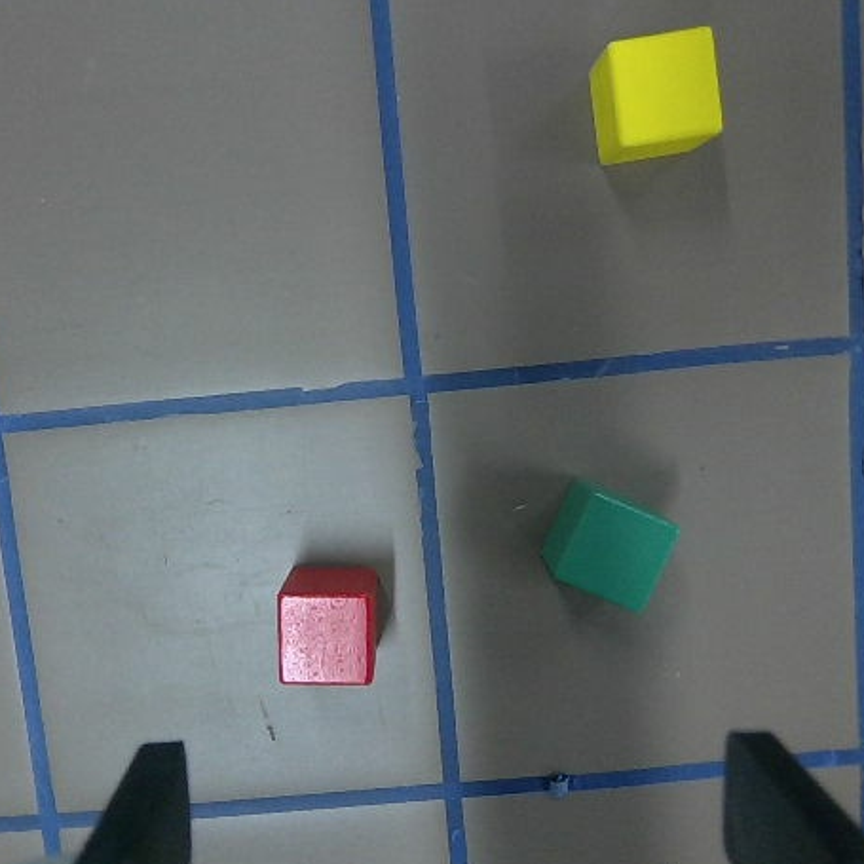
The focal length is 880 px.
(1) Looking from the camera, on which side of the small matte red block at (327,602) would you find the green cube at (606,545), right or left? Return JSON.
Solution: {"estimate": "right"}
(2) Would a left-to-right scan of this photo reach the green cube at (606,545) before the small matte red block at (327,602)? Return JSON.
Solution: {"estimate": "no"}
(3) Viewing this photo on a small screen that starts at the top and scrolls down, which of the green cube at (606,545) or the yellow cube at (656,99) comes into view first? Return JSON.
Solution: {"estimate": "the yellow cube"}
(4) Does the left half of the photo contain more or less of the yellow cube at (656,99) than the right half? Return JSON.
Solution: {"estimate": "less"}
